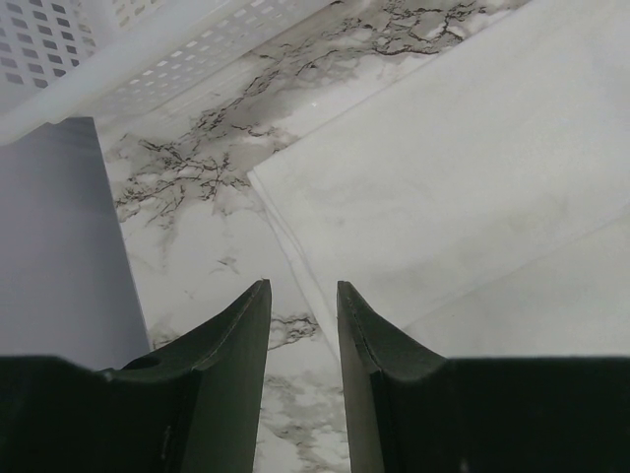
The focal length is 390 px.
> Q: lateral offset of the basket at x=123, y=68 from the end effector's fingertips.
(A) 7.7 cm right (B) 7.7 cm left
B
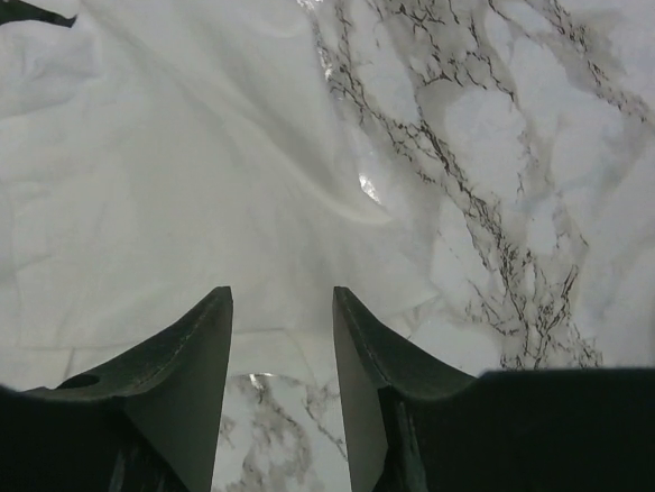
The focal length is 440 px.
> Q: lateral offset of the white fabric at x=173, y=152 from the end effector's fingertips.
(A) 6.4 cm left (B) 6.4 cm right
A
